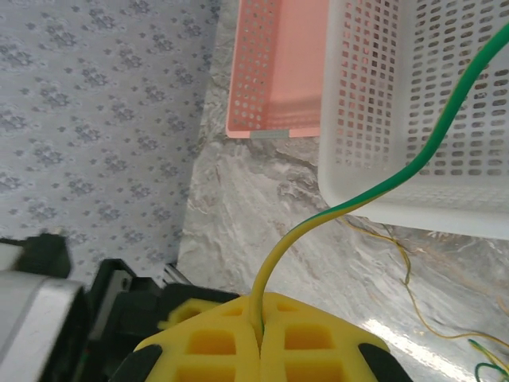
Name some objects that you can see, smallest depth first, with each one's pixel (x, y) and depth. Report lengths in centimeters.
white plastic basket: [392, 67]; 35.9 cm
pink plastic basket: [276, 88]; 53.7 cm

